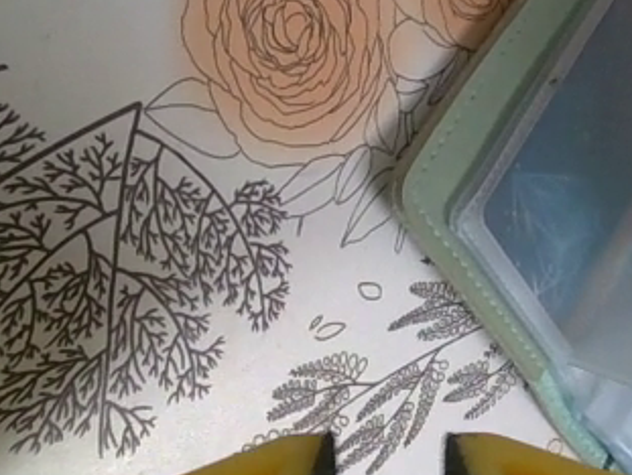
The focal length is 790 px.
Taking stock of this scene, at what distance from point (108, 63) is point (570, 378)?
0.379ft

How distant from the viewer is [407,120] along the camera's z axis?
0.453 ft

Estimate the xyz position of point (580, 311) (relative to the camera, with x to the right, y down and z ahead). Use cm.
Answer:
(5.6, 1.6, 16.4)

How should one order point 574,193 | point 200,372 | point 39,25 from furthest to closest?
point 574,193 > point 200,372 > point 39,25

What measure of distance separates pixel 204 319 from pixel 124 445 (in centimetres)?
2.0

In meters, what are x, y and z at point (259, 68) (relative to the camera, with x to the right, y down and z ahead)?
(-0.008, -0.026, 0.118)

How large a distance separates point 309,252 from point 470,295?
0.119 ft

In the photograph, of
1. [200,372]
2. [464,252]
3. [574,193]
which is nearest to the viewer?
[200,372]

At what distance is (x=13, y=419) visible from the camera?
10.5cm

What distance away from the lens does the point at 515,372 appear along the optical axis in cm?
16.6

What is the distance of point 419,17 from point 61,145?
0.218 ft

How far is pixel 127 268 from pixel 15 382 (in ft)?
0.064

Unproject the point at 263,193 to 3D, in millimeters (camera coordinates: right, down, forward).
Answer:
(-8, -7, 122)

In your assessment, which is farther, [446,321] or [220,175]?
[446,321]

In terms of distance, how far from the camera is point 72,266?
106 mm

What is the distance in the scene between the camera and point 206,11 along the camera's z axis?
0.112 meters

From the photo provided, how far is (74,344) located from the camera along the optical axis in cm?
10.8

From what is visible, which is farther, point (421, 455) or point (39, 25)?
point (421, 455)

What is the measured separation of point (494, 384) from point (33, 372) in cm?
9.3

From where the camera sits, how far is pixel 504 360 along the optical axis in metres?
0.163

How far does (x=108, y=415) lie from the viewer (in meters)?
0.112

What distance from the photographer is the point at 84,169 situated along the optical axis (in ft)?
0.345
